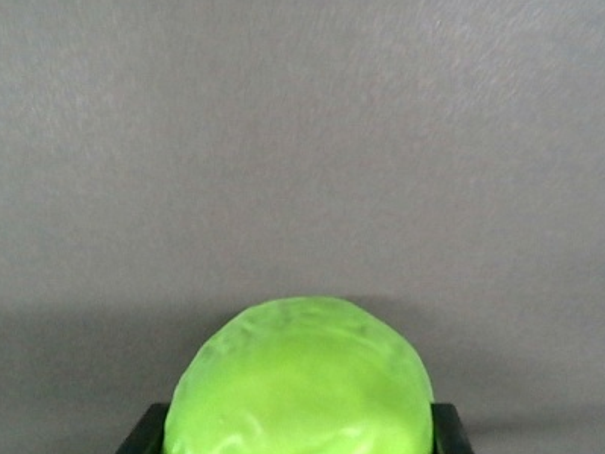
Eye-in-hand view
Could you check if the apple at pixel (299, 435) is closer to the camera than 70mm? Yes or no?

no

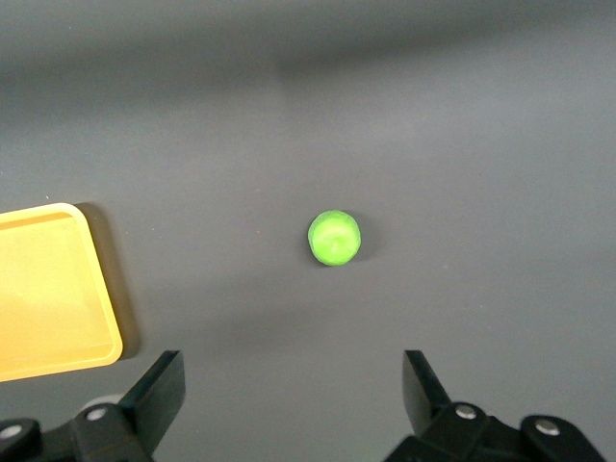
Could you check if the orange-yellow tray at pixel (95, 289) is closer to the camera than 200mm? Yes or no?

no

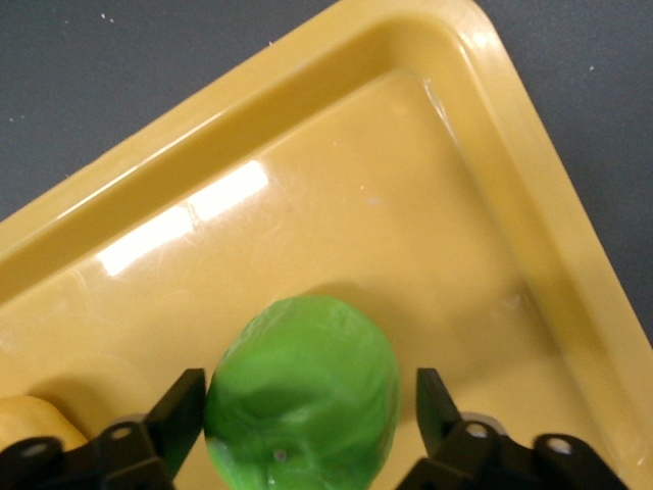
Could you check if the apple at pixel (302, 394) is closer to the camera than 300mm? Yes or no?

yes

